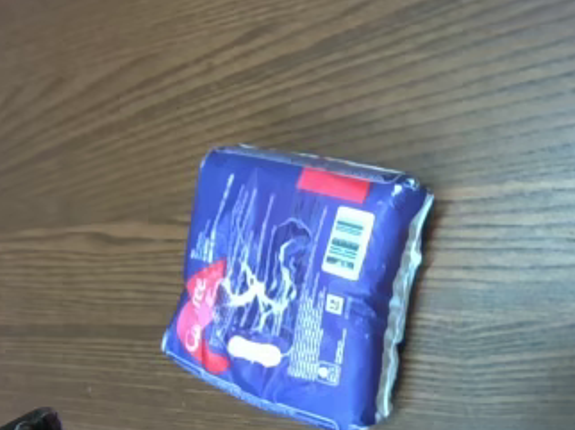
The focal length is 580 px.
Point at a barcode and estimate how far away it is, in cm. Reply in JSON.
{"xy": [354, 222], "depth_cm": 28.2}
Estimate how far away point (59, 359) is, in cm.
43.1
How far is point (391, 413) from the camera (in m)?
0.325
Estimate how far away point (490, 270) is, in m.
0.310
